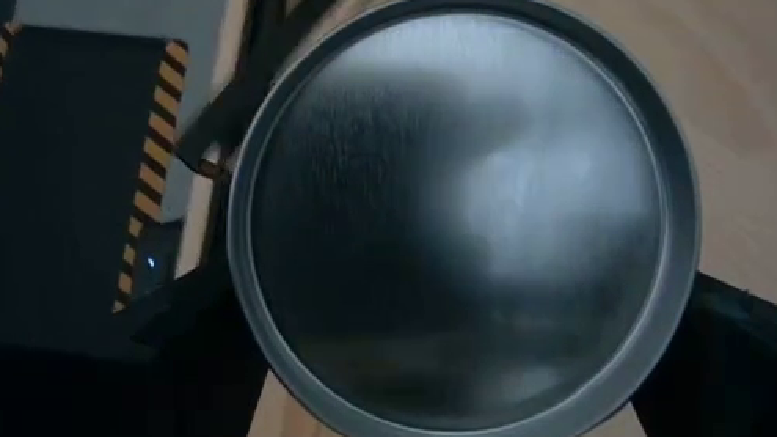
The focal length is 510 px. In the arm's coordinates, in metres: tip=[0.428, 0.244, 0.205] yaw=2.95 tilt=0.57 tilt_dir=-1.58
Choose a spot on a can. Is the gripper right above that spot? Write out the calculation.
Can: at (463, 211)
Going straight down, the gripper lands at: (449, 258)
Offset right in the picture ≈ 0.004 m
Offset up in the picture ≈ 0.006 m
Picture right, in the arm's axes = (cos(yaw), sin(yaw)) = (cos(2.95), sin(2.95)) = (-0.982, 0.190)
Picture up, in the arm's axes = (-sin(yaw), cos(yaw)) = (-0.190, -0.982)
Move = offset right · picture right + offset up · picture up = 0.004 · (-0.982, 0.190) + 0.006 · (-0.190, -0.982) = (-0.005, -0.005) m
New position = tip + move = (0.428, 0.244) + (-0.005, -0.005) = (0.423, 0.239) m
Length of the move = √((-0.005)² + (-0.005)²) = 0.007 m
Lined up (within 0.02 m)? 0.007 < 0.02, so yes
